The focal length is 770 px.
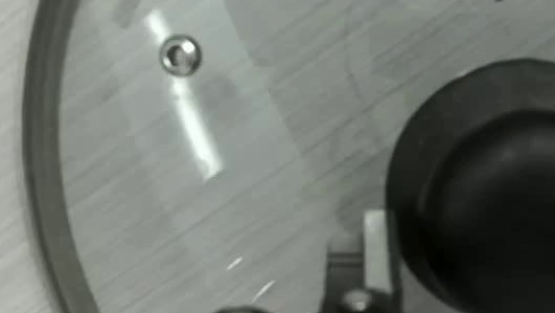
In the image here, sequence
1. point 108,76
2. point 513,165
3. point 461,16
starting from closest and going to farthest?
point 513,165 < point 461,16 < point 108,76

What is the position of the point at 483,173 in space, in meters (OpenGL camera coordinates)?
(0.040, -0.003, -0.147)

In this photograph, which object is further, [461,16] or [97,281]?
[97,281]

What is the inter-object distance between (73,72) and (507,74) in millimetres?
118

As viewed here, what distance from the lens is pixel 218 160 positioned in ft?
0.70

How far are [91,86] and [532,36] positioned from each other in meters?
0.12

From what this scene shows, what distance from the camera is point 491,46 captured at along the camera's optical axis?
0.19m

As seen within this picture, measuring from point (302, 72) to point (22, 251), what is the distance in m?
0.10

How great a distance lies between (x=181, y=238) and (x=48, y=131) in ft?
0.15

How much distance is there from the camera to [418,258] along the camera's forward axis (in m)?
0.16

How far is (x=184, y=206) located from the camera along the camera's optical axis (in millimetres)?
219

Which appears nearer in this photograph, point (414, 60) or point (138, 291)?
point (414, 60)

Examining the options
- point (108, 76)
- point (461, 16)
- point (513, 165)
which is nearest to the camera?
point (513, 165)

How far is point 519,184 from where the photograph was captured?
146 millimetres

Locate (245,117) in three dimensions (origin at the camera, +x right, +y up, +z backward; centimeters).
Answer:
(-0.8, 1.0, -21.0)

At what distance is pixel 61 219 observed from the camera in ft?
0.74

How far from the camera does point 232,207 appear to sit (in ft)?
0.71

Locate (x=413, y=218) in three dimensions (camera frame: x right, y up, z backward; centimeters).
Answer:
(2.8, -1.3, -15.8)

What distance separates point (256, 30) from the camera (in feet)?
0.67

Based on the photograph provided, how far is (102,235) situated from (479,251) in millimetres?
117

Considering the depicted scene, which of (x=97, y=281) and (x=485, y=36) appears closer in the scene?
(x=485, y=36)

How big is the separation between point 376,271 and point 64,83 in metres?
0.12

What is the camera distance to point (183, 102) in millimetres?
212
